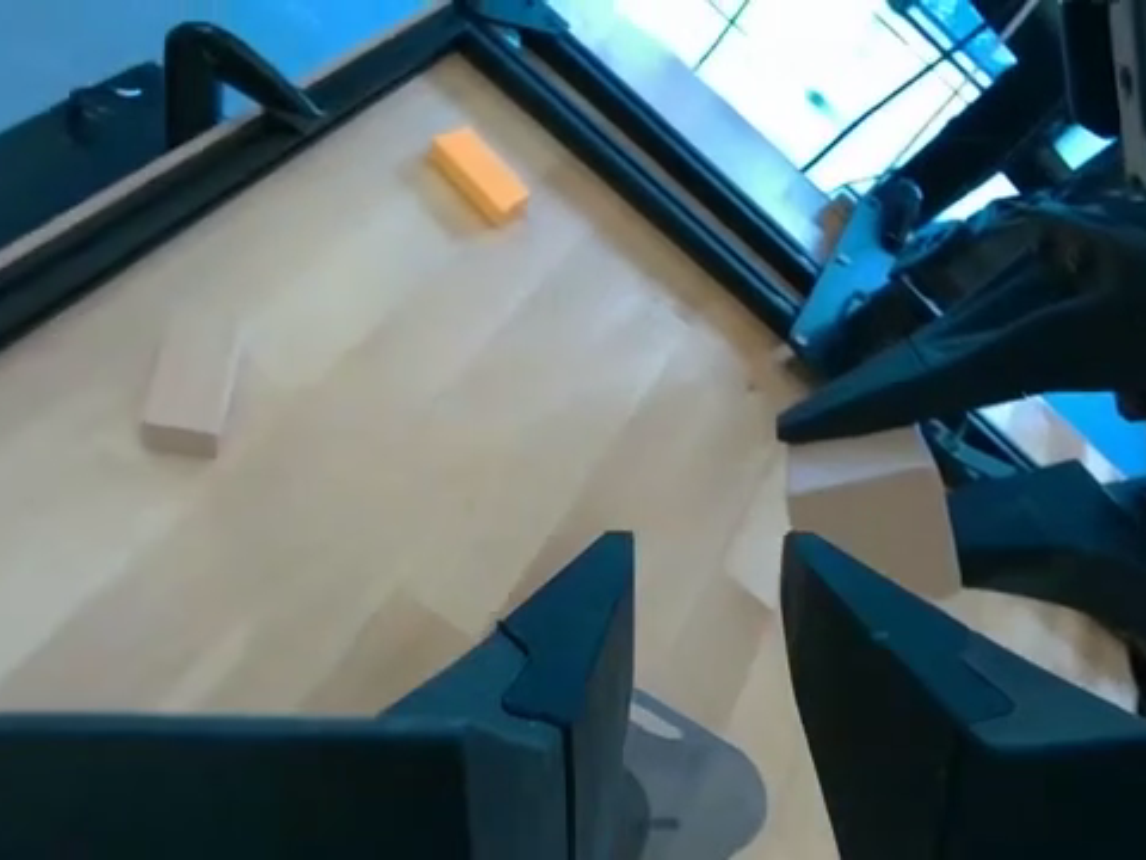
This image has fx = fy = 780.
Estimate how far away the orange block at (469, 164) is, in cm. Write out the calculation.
True size ≈ 6.9 cm
Edges: (438, 134), (518, 213)
Size in the image = √((518 − 438)² + (213 − 134)²) = 112 px
Distance from the camera = focal length × true size ÷ size in the image = 780 × 6.9 ÷ 112 = 48.1 cm
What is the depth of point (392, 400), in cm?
41.0
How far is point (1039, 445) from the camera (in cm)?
63.0
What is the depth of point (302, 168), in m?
0.436
